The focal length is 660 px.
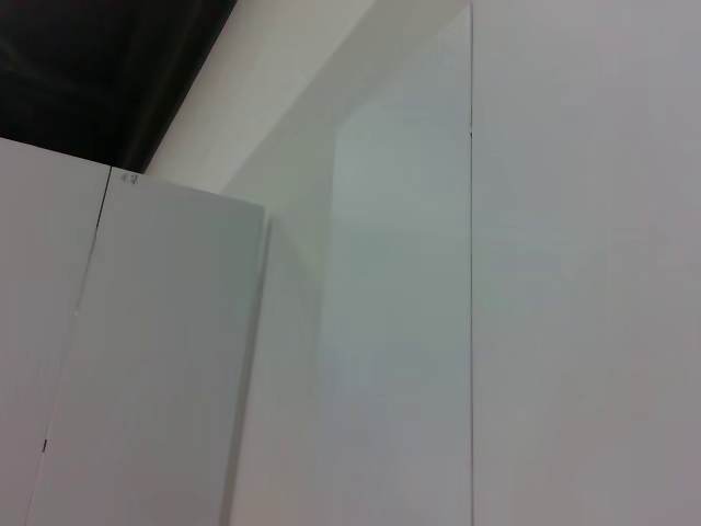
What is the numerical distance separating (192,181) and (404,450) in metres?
1.64

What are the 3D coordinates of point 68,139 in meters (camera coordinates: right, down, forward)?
(-1.512, -0.659, 3.502)

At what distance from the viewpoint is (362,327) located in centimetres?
93.7

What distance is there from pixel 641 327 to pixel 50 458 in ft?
3.49

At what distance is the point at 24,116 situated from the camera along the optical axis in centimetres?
338.9

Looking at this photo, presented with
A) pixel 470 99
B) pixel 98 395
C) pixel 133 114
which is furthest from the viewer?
pixel 133 114

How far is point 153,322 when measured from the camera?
134.1 centimetres

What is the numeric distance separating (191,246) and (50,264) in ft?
0.89

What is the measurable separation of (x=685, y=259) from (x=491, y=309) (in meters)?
0.22

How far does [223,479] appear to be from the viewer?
4.278ft

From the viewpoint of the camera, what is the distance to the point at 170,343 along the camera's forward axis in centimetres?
134.2

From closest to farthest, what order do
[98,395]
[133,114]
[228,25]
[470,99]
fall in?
1. [470,99]
2. [98,395]
3. [228,25]
4. [133,114]

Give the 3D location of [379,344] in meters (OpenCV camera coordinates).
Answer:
(0.030, 0.106, 0.885)

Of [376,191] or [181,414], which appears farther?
[181,414]

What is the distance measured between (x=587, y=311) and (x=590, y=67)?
0.799 feet

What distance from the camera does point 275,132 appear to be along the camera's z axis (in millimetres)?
1561

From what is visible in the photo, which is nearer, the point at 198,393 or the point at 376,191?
the point at 376,191

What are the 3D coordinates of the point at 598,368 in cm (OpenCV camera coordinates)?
(20.4, 8.7, 56.5)

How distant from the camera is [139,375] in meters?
1.30

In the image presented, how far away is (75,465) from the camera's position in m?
1.21

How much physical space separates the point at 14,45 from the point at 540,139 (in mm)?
3083

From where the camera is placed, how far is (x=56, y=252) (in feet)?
4.27

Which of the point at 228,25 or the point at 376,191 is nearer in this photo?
the point at 376,191
